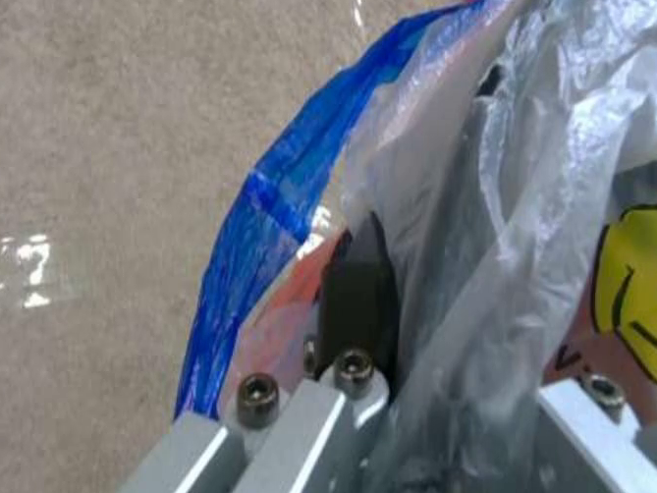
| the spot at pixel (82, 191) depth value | 15.4 inches |
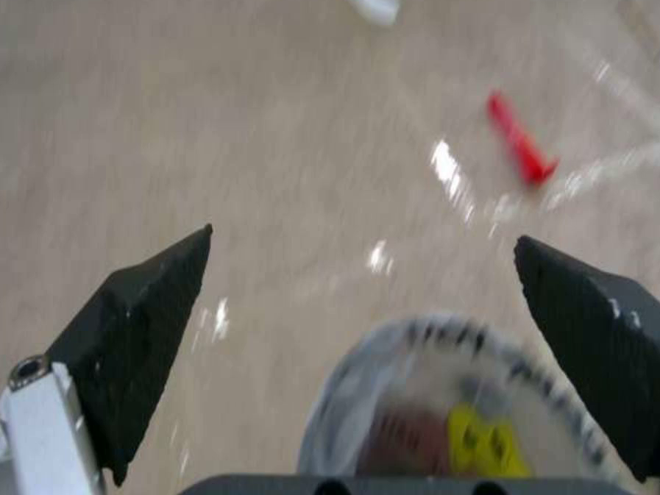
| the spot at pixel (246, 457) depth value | 20.1 inches |
